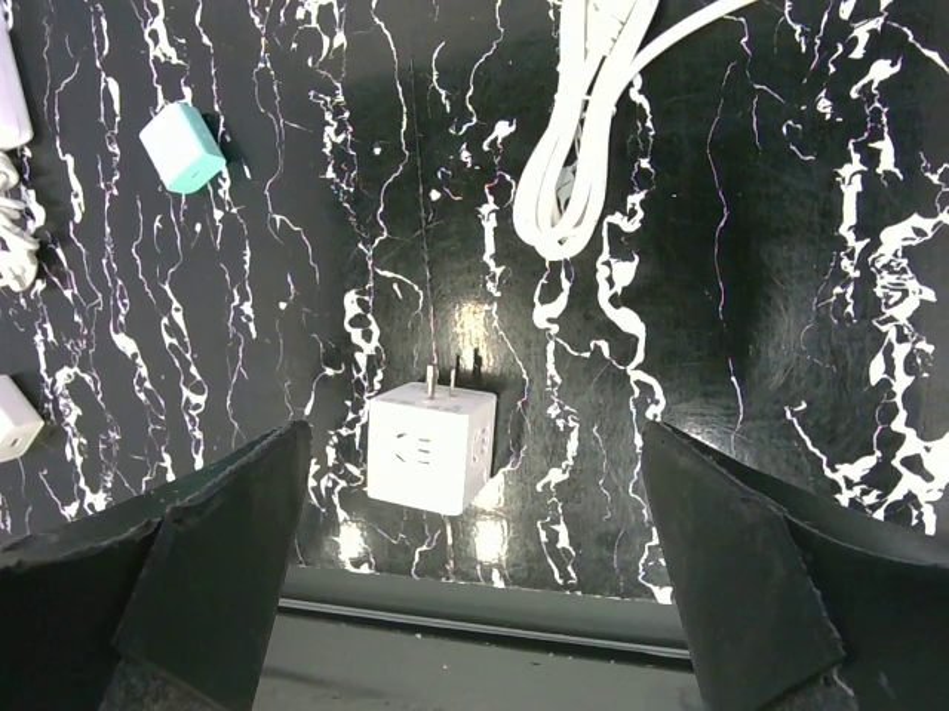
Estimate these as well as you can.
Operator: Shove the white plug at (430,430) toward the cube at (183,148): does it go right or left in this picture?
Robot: left
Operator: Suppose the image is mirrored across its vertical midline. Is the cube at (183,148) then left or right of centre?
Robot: right
